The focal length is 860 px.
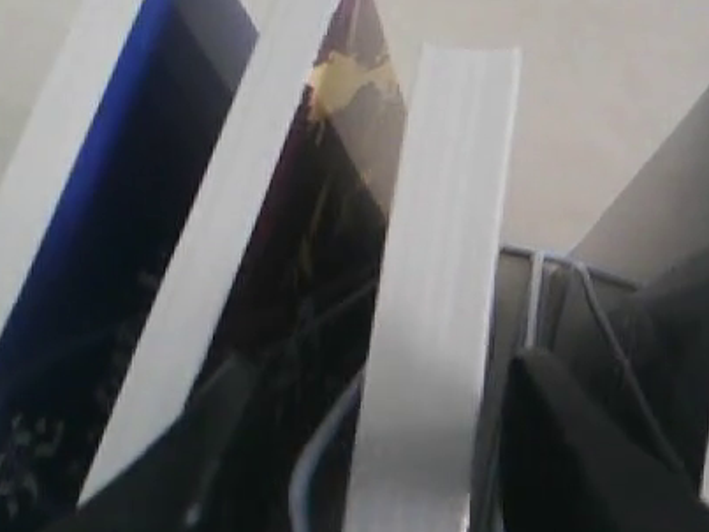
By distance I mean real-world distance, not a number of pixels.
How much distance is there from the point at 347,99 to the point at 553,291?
19.6cm

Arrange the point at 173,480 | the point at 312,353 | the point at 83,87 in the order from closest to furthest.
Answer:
1. the point at 173,480
2. the point at 83,87
3. the point at 312,353

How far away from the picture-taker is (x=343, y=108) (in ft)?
0.55

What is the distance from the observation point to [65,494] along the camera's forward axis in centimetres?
17.4

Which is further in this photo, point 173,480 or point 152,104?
point 152,104

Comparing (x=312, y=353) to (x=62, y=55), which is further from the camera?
(x=312, y=353)

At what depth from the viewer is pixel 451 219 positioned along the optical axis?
0.440ft

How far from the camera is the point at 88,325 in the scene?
167mm

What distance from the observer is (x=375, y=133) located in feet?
0.63

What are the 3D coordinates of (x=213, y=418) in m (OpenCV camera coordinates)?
(-0.015, 0.016, 0.097)

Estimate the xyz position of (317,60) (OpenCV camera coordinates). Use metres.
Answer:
(-0.006, -0.035, 0.147)

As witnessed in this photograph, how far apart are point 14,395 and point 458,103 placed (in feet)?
0.29

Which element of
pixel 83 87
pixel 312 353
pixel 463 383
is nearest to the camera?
pixel 463 383

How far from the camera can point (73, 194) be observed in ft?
0.49

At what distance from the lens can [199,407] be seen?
0.10 meters

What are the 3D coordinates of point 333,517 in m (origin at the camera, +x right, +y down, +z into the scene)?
(-0.003, 0.042, 0.151)

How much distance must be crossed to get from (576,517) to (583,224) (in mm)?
272

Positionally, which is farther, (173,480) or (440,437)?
(440,437)

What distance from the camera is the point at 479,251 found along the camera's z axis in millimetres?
132

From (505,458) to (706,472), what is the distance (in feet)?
0.09

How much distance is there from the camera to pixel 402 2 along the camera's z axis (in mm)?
382

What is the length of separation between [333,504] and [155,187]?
0.234 feet

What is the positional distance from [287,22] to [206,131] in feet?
0.17
